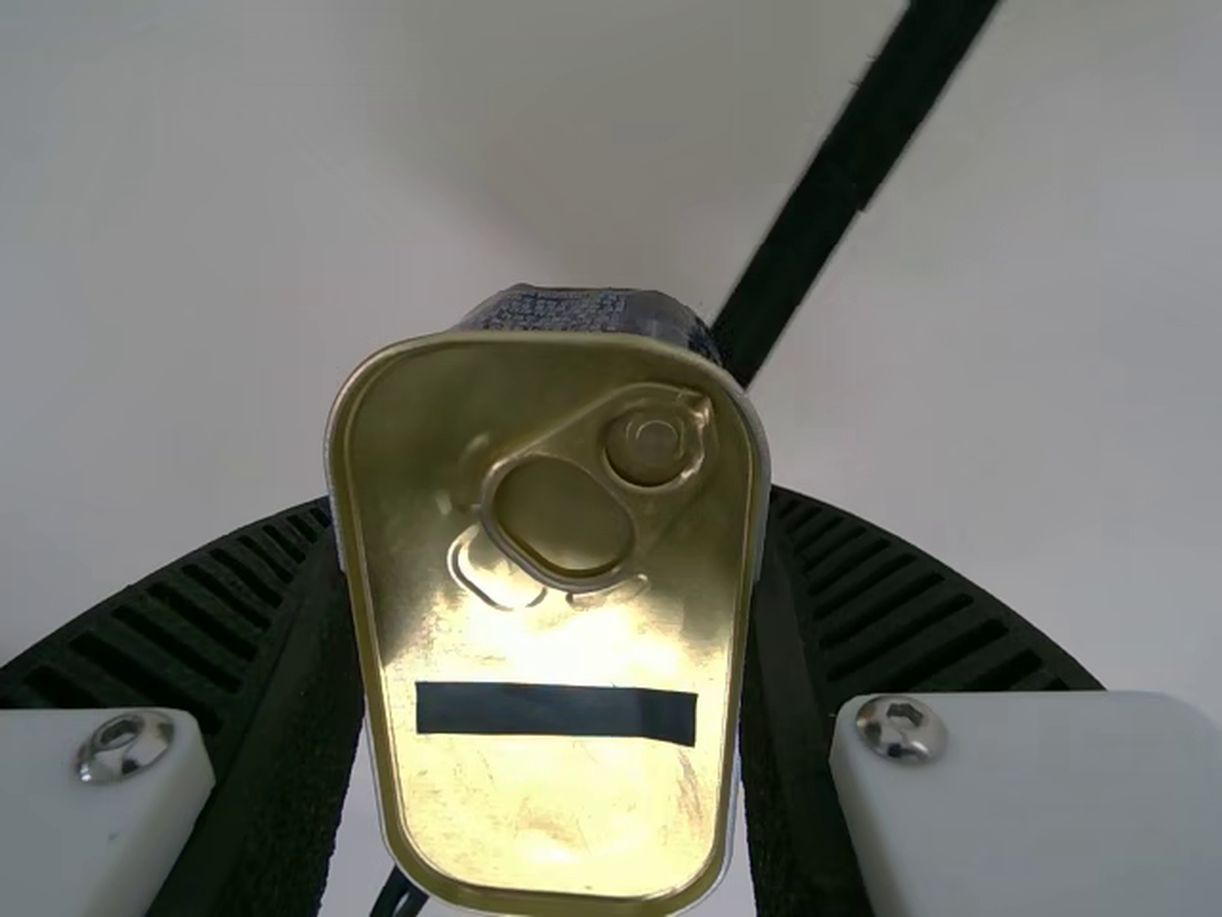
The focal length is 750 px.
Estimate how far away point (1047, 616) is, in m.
0.232
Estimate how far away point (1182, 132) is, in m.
0.193
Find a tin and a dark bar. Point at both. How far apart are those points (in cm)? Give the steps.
Tin: pixel (548, 495), depth ≈ 9.5 cm
Dark bar: pixel (451, 707), depth ≈ 10.3 cm
Gap across the image ≈ 3.3 cm
Depth gap = 10.3 - 9.5 = 0.8 cm
Straight-line distance = √(gap across the image² + depth gap²) = √(3.3² + 0.8²) = 3.4 cm
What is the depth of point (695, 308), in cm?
21.0
